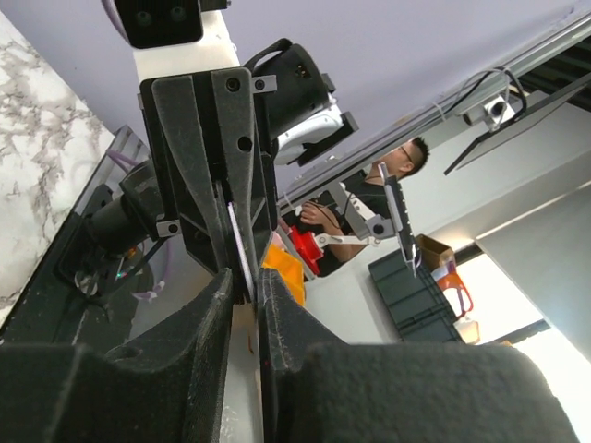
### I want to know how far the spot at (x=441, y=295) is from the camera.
The spot at (x=441, y=295) sits about 2.51 metres away.

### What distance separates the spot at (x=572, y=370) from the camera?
2.34 metres from the camera.

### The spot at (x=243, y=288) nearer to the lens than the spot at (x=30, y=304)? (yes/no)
Yes.

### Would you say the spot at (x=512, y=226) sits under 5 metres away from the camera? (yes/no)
Yes.

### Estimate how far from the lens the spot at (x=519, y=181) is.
Maybe 2.92 metres.

